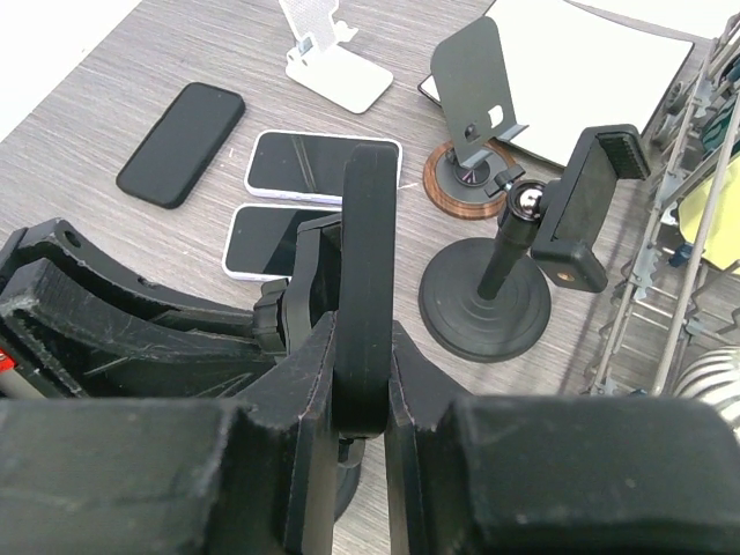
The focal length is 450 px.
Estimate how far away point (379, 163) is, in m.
0.12
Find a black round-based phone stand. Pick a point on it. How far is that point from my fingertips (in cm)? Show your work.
Where the fingertips would meet: pixel (363, 331), depth ≈ 14.9 cm
Black round-based phone stand: pixel (481, 330), depth ≈ 36.7 cm
Ahead = object depth − fingertip depth = 36.7 − 14.9 = 21.8 cm
Right of the fingertips ≈ 9.2 cm
Down from the fingertips ≈ 2.5 cm
Straight-line distance = √(ahead² + right² + down²) = √(21.8² + 9.2² + 2.5²) = 23.8 cm
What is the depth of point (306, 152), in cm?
45.1
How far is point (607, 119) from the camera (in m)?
0.45
